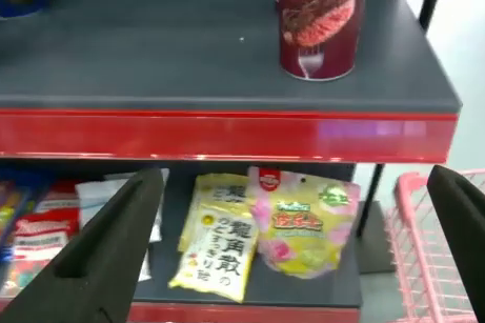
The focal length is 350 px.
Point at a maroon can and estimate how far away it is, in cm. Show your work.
Location: (321, 22)
Edges: (280, 40), (357, 40)
Apparent span = 357 - 280 = 77 px
Actual span ~ 5.9 cm
Distance = focal length * actual span / apparent span = 350 * 5.9 / 77 = 26.8 cm
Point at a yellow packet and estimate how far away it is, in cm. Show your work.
Location: (302, 204)
Edges: (253, 217), (349, 234)
Apparent span = sqrt((349 - 253)**2 + (234 - 217)**2) = 97 px
Actual span ~ 15.3 cm
Distance = focal length * actual span / apparent span = 350 * 15.3 / 97 = 55.2 cm
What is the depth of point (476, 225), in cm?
9.5
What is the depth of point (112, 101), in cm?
27.4
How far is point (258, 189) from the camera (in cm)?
54.4
